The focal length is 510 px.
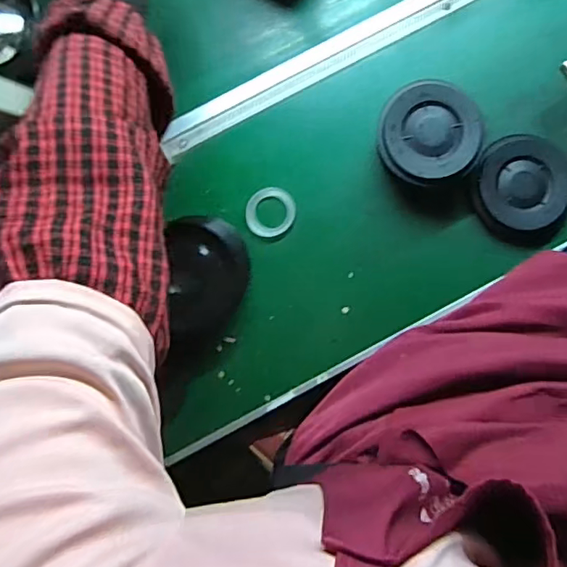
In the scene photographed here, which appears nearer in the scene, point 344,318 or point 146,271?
point 146,271

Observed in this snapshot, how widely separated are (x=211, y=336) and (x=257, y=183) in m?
0.191

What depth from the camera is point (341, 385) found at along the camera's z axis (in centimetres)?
60.6

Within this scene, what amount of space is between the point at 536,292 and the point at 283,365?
1.016 feet

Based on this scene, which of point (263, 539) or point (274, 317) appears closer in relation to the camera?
point (263, 539)

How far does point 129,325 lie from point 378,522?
0.171 m

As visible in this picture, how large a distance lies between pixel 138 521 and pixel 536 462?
0.386 meters

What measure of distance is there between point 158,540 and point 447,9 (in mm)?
601

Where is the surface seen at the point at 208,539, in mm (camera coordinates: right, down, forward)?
(-30, 106, 251)

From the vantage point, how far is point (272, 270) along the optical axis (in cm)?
63.6

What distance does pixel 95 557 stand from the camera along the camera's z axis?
212 mm

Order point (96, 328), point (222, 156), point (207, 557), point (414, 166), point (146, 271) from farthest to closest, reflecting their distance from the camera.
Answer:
point (222, 156) > point (414, 166) > point (146, 271) > point (96, 328) > point (207, 557)

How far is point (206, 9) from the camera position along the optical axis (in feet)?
1.985

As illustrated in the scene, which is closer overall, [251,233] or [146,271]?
[146,271]

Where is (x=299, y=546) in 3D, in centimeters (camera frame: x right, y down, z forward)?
(1.0, 11.9, 27.0)

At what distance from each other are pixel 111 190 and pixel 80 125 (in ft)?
0.145

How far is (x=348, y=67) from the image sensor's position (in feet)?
1.935

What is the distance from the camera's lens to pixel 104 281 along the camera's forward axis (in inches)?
10.98

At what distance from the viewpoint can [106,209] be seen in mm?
309

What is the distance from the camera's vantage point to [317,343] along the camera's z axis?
64.6cm

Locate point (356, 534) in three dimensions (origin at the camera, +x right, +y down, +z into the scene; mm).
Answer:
(40, 124, 288)

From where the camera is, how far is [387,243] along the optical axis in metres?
0.614

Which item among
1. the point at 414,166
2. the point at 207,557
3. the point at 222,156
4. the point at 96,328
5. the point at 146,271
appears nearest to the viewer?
the point at 207,557
